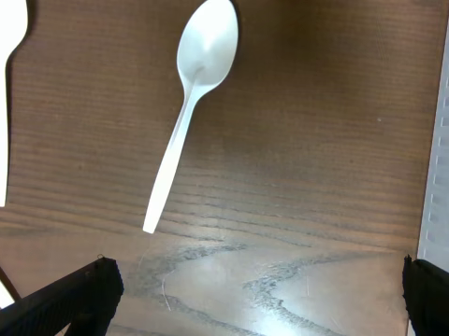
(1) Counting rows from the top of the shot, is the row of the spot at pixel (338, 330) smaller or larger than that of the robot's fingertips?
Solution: larger
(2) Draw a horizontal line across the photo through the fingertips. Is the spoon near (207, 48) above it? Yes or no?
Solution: yes
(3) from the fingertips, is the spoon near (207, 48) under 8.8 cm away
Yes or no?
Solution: no
